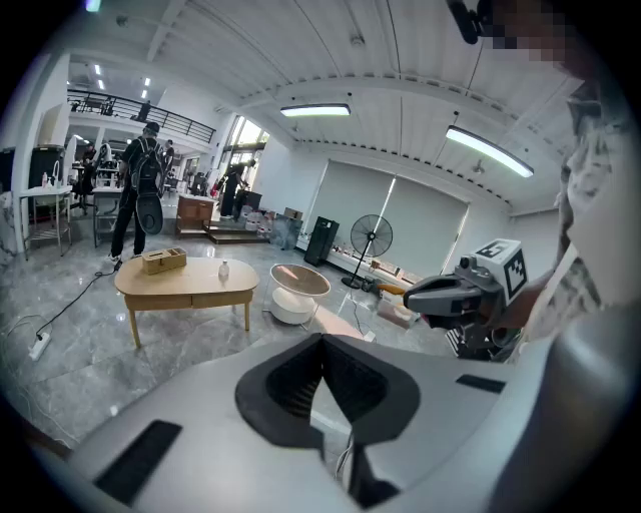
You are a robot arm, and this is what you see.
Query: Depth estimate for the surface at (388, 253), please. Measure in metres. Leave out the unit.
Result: 3.47
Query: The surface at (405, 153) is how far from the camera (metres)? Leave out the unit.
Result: 2.69
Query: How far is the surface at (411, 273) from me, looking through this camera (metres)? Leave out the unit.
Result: 3.27
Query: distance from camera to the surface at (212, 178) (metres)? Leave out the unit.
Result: 5.90
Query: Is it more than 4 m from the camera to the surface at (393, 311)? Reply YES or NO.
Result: NO
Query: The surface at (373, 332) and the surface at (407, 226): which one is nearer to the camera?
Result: surface at (373, 332)
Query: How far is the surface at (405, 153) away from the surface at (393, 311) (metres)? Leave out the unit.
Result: 3.25
